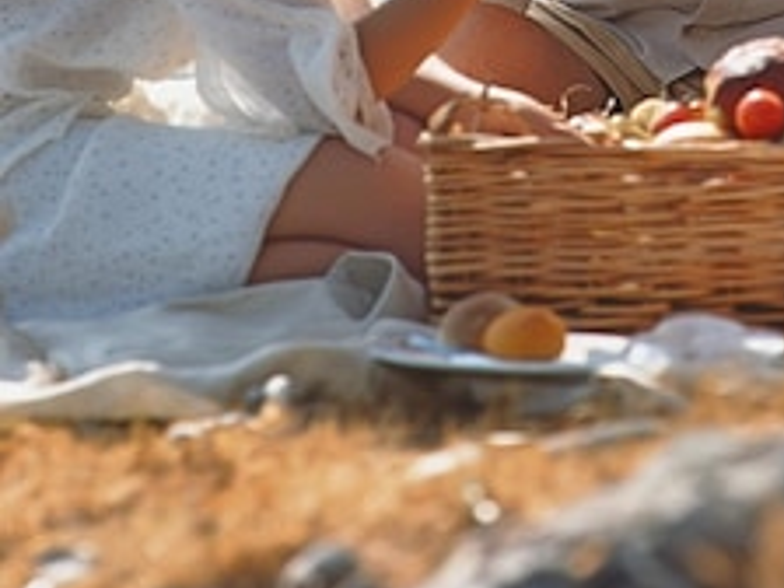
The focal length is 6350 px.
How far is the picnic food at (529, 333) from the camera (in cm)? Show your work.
Edges: (482, 336), (566, 336)
Actual size ≈ 9.6 cm
Size in the image = 566 - 482 = 84 px
Depth = focal length * actual size / size in the image = 6350 * 9.6 / 84 = 725.7 cm
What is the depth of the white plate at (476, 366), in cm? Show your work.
Edges: (370, 353), (621, 361)
Actual size ≈ 28.8 cm
Size in the image = sqrt((621 - 370)^2 + (361 - 353)^2) = 251 px
Depth = focal length * actual size / size in the image = 6350 * 28.8 / 251 = 728.6 cm
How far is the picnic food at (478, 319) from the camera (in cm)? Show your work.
Edges: (498, 293), (451, 347)
Actual size ≈ 8.3 cm
Size in the image = sqrt((498 - 451)^2 + (347 - 293)^2) = 72 px
Depth = focal length * actual size / size in the image = 6350 * 8.3 / 72 = 732.0 cm
